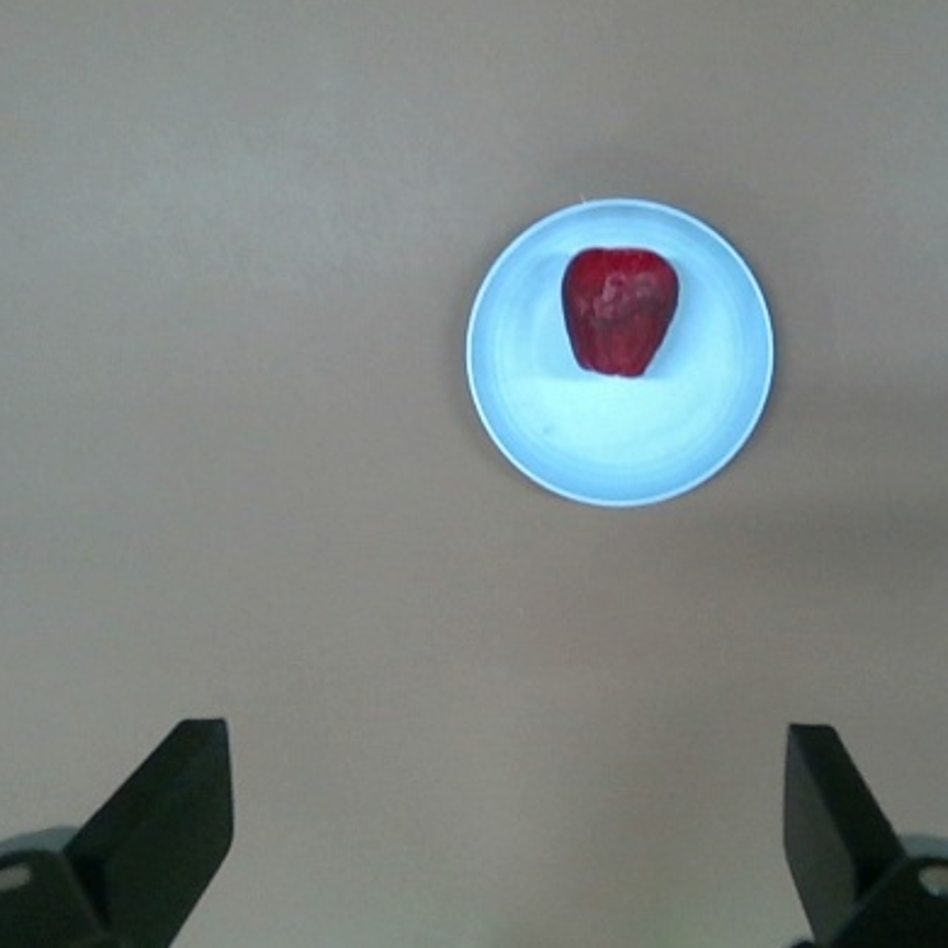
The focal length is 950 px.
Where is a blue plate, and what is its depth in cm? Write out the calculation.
Location: (599, 438)
Edge pixels: (619, 200), (619, 506)
Size in the image = 506 − 200 = 306 px
Actual size ≈ 20.2 cm
Depth = focal length × actual size / size in the image = 950 × 20.2 / 306 = 62.7 cm
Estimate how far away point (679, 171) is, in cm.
61.7
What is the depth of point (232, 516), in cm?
66.5
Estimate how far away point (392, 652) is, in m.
0.68
